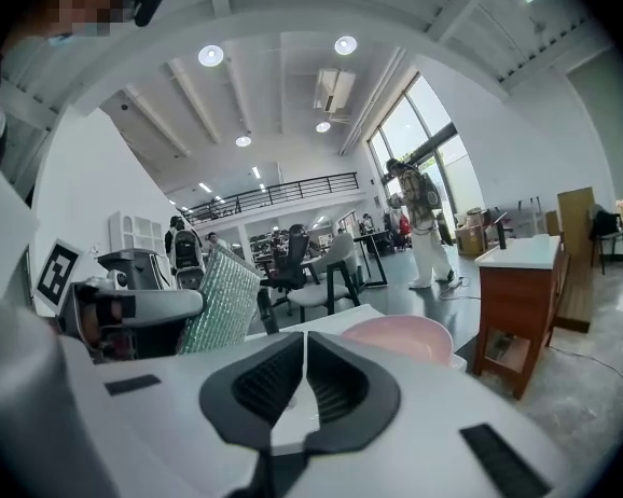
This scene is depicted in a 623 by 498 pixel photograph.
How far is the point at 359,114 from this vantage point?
166.60 inches

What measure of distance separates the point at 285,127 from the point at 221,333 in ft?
21.996

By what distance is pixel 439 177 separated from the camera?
3250mm

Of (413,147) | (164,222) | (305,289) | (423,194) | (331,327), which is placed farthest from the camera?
(413,147)

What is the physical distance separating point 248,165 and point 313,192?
266.9cm

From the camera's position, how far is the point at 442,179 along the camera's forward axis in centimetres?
315.0

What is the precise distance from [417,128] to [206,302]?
5284mm

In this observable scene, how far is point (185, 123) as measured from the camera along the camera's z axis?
355.7 centimetres

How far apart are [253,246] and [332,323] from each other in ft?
18.159

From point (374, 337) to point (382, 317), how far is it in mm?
55

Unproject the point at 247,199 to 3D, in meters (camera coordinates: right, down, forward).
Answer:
(-2.466, -1.903, 5.884)

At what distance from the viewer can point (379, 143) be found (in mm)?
4806

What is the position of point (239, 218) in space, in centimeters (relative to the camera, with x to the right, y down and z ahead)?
(-260.5, -112.8, 557.1)

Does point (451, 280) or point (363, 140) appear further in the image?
point (363, 140)

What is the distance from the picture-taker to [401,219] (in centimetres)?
451.7

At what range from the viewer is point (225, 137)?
15.168ft

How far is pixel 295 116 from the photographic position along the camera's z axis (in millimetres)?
4682

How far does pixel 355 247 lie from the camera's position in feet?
3.407

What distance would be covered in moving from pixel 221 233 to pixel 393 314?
231.25 inches

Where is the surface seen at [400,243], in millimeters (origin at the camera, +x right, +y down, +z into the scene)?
(2713, -188, 4614)

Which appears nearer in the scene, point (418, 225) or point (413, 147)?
point (418, 225)

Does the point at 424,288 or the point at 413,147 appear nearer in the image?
the point at 424,288

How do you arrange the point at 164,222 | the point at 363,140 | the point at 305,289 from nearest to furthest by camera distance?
the point at 305,289, the point at 164,222, the point at 363,140
